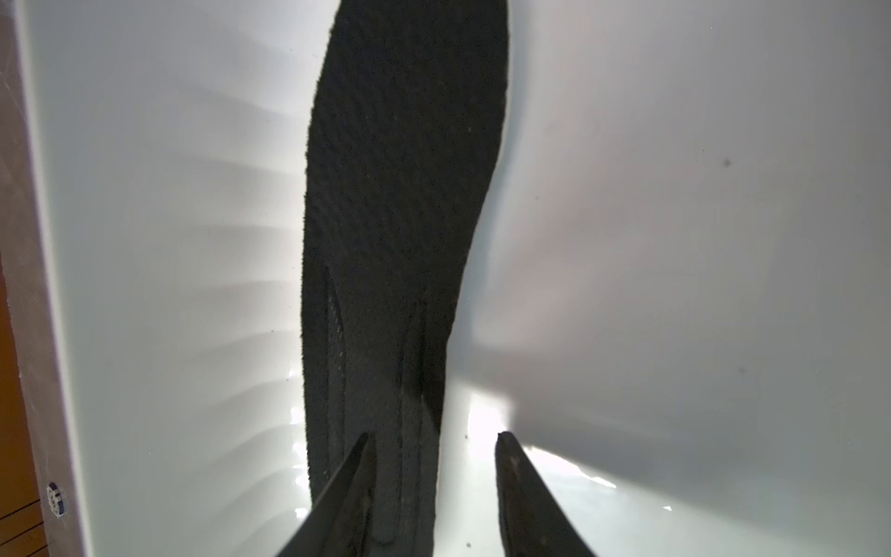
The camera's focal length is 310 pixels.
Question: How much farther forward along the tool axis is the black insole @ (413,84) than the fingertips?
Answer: 5.1cm

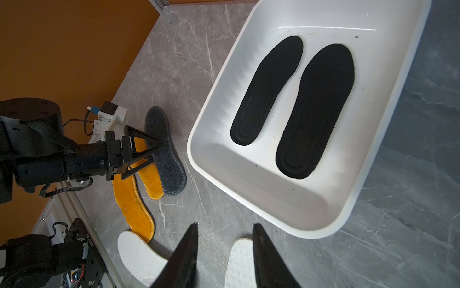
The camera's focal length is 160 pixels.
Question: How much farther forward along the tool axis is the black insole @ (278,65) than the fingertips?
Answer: 29.3cm

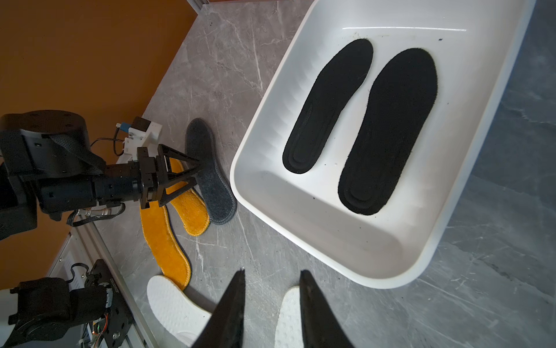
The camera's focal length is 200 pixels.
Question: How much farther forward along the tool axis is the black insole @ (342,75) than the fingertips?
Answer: 29.1cm

